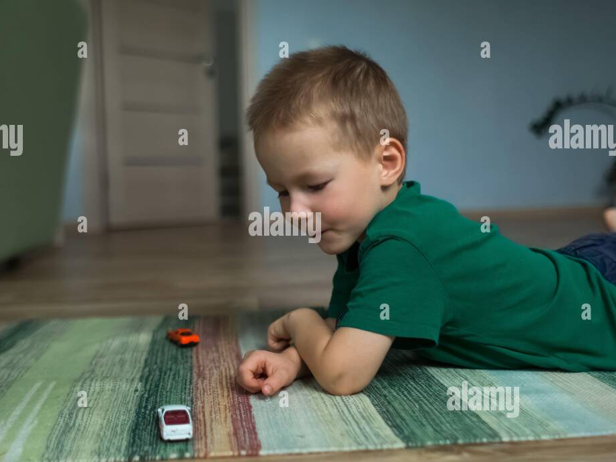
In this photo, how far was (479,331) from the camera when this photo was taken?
92 centimetres

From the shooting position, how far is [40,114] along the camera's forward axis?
2130mm

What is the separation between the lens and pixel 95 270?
2199 mm

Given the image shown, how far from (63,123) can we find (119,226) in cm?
149

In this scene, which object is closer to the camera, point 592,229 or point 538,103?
point 592,229

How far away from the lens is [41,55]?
79.8 inches

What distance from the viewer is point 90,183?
377 centimetres

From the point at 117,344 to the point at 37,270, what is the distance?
1165mm

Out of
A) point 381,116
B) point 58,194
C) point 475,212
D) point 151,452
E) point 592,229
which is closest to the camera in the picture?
point 151,452

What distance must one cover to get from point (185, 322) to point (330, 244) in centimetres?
52

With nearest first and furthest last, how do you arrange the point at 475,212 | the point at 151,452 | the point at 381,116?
the point at 151,452, the point at 381,116, the point at 475,212

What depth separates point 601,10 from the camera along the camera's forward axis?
425 centimetres

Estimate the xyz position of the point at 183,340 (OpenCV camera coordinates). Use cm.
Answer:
(-20, 17, 114)

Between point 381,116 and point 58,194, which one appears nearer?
point 381,116

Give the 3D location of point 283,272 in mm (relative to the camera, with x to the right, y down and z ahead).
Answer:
(-72, 121, 2050)

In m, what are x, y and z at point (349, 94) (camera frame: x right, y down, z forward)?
(0.05, -0.16, 0.87)

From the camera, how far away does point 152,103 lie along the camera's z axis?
13.2ft

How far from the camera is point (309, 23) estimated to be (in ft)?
13.2

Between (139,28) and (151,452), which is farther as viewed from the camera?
(139,28)

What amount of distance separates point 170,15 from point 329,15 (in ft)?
2.99

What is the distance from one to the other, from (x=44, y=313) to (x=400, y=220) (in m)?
0.93

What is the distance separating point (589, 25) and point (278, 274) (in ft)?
10.1

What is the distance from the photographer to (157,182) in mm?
4057
